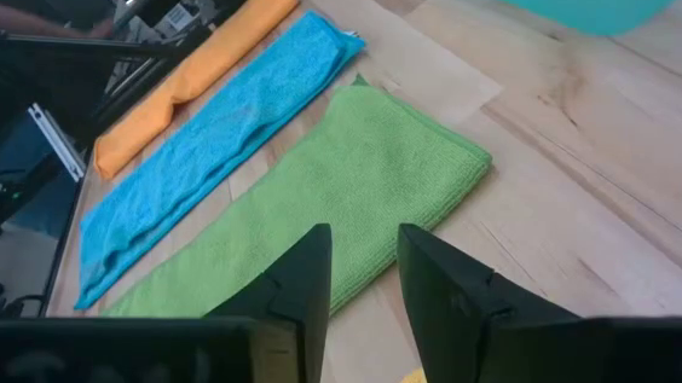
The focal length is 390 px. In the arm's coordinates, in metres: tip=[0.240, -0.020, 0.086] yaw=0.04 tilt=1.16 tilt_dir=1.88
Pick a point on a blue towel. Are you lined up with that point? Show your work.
Blue towel: at (278, 83)
Going straight down, the gripper lands at: (473, 341)
Gap right in the image ≈ -0.139 m
Gap up in the image ≈ 0.288 m
Image right, in the arm's axes = (cos(yaw), sin(yaw)) = (cos(0.04), sin(0.04)) = (0.999, 0.040)
Image up, in the arm's axes = (-sin(yaw), cos(yaw)) = (-0.040, 0.999)
Move = gap right × image right + gap up × image up = -0.139 × (0.999, 0.040) + 0.288 × (-0.040, 0.999) = (-0.150, 0.282) m
Target = tip + move = (0.240, -0.020) + (-0.150, 0.282) = (0.090, 0.262) m
Distance to move = √((-0.150)² + 0.282²) = 0.319 m
Lined up (within 0.02 m)? 0.319 ≥ 0.02, so no
